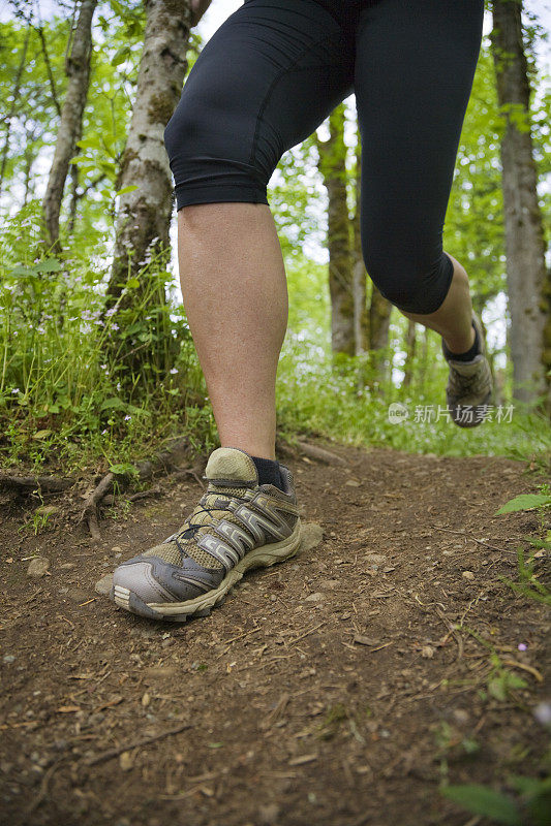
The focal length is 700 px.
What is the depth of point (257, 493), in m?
0.834
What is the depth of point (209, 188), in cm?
81.3
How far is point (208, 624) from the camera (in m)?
0.758
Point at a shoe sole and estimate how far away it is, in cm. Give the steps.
Pixel: (215, 594)
Endpoints: (130, 612), (300, 542)
Span in pixels = √((300 - 130)² + (612 - 542)²) = 184 px
Actual span ≈ 20.0 cm
Distance = focal length · actual span / span in pixels = 700 · 20.0 / 184 = 76.1 cm
